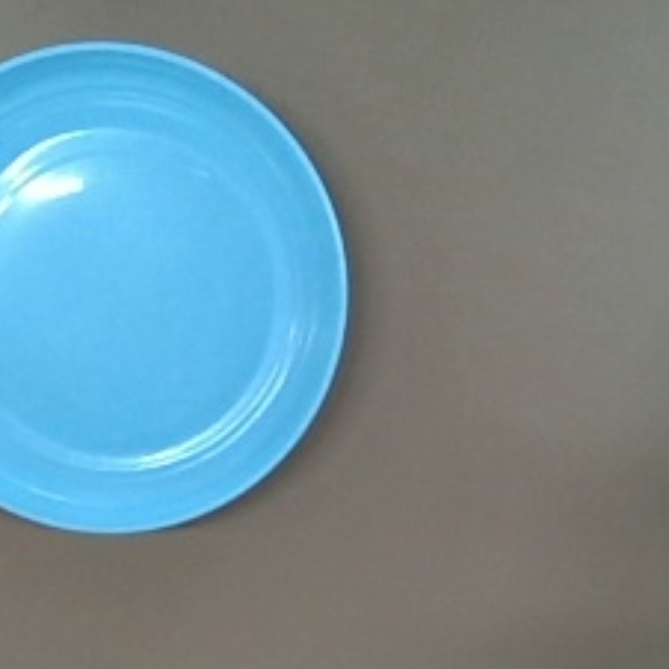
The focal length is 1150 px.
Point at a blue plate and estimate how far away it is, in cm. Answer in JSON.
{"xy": [111, 285], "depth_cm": 48.5}
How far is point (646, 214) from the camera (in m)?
0.472
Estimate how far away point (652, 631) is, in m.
0.506
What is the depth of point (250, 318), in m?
0.483
